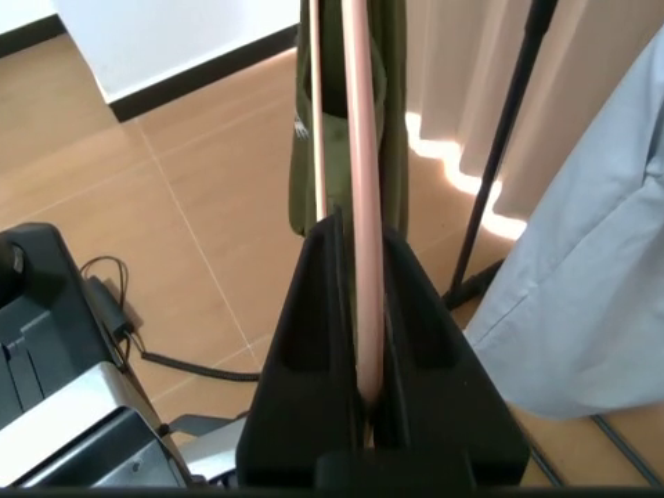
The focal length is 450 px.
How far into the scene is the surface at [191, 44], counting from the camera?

1764 millimetres.

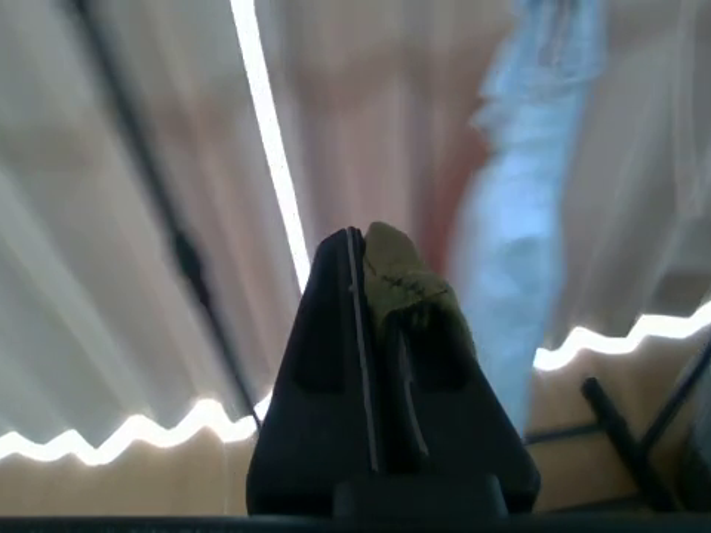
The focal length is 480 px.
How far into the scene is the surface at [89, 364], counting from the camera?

918 millimetres.

